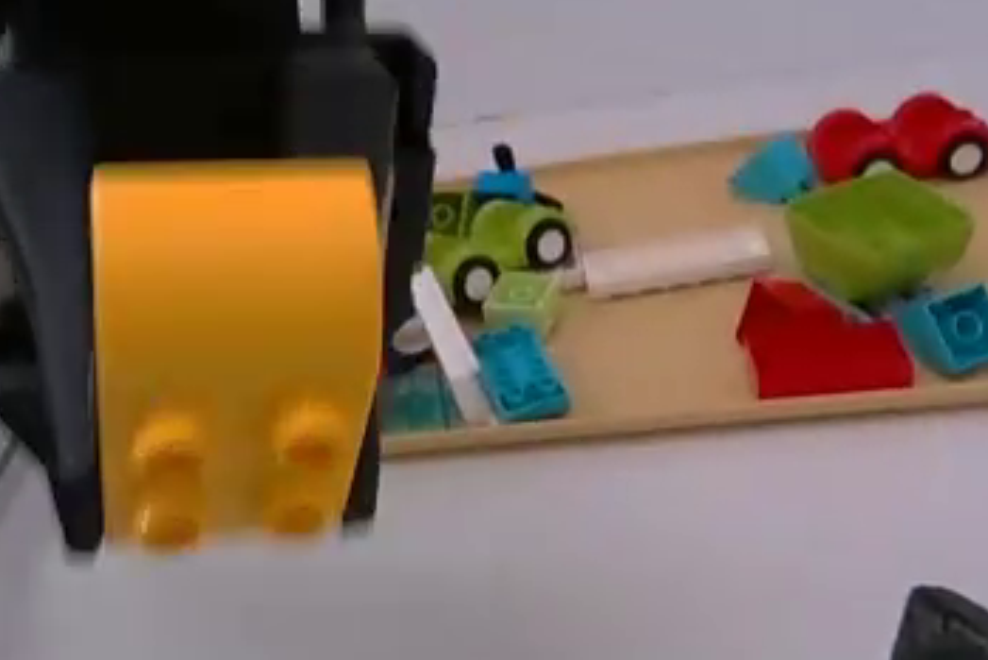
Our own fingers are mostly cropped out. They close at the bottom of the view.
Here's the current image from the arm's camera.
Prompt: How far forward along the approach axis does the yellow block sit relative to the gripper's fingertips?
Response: 0.035 m

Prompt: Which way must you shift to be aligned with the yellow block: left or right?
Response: left

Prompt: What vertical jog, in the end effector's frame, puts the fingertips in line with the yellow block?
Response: up by 0.019 m

